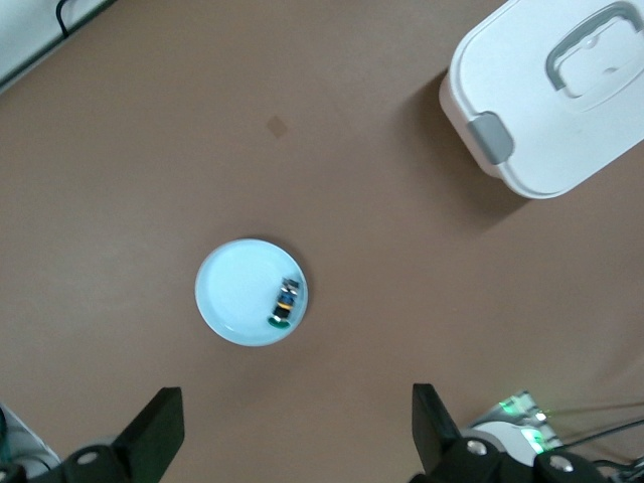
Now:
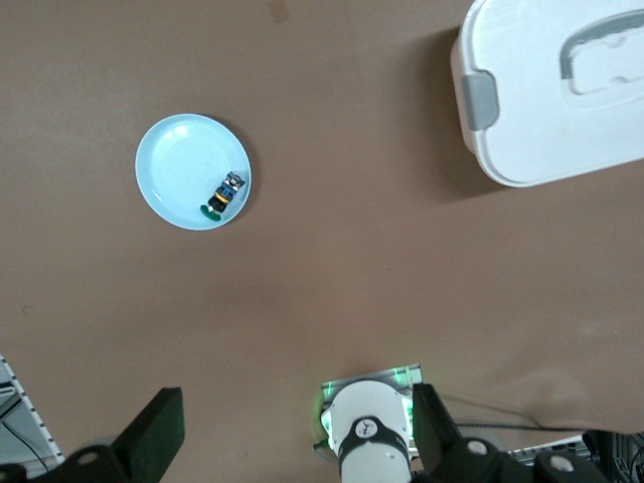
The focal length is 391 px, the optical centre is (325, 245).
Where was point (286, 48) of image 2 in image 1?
[294, 154]
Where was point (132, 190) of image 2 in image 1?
[201, 328]
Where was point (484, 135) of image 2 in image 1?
[507, 164]
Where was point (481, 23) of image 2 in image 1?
[466, 74]
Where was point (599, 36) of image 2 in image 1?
[574, 44]
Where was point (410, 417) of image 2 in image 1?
[541, 446]
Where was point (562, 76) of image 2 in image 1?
[557, 88]
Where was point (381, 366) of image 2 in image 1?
[487, 405]
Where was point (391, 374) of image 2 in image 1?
[500, 409]
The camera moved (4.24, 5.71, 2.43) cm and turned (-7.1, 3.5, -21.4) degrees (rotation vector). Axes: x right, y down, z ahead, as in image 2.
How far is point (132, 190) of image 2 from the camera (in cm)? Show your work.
Match in image 1: (201, 328)
Lens distortion: small
Corrected for the turn = (201, 328) rotated by (7.1, -3.5, 21.4) degrees = (163, 225)
Shift in y = 225 - 190 = 35 px
Pixels from centre = 225 - 245 = -20 px
Depth = (focal length × move down - pixels from centre × move ahead) / shift = (391 × 5.71 - (-20) × 2.43) / 35 = (2232.61 - (-48.6)) / 35 = 2281.21 / 35 = 65.2 cm
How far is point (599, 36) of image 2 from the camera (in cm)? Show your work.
Match in image 1: (574, 44)
Lens distortion: small
Corrected for the turn = (574, 44) rotated by (7.1, -3.5, 21.4) degrees = (620, 95)
Shift in y = 95 - 36 = 59 px
Pixels from centre = 95 - 245 = -150 px
Depth = (focal length × move down - pixels from centre × move ahead) / shift = (391 × 5.71 - (-150) × 2.43) / 59 = (2232.61 - (-364.5)) / 59 = 2597.11 / 59 = 44.0 cm
